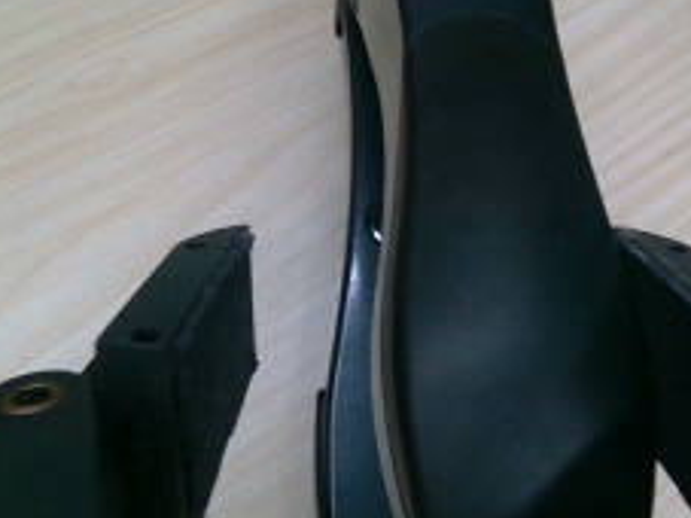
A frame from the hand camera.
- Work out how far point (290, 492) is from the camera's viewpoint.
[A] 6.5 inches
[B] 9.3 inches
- [A] 6.5 inches
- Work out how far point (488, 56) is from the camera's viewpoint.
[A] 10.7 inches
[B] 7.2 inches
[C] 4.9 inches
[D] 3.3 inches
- [C] 4.9 inches
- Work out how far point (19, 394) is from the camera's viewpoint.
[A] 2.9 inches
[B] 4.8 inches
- [A] 2.9 inches
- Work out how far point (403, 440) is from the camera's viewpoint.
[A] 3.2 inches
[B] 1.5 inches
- [A] 3.2 inches
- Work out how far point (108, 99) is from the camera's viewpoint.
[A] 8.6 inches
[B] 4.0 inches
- [A] 8.6 inches
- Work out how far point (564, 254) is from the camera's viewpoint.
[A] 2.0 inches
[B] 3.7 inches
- [B] 3.7 inches
